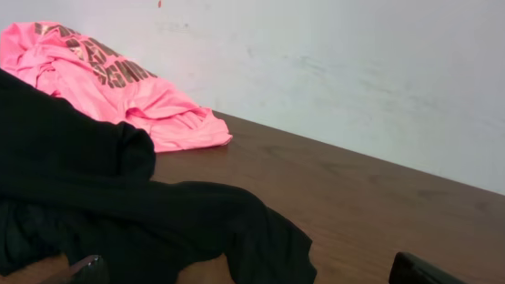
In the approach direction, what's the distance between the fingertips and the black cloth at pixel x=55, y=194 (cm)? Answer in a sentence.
The forward distance from the fingertips along the tool axis to the black cloth at pixel x=55, y=194 is 12.3 centimetres.
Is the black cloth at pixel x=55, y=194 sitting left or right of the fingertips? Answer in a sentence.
With respect to the fingers, the black cloth at pixel x=55, y=194 is located on the left.
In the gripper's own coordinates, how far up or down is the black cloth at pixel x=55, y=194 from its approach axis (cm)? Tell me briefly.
The gripper should go 4.9 centimetres down.
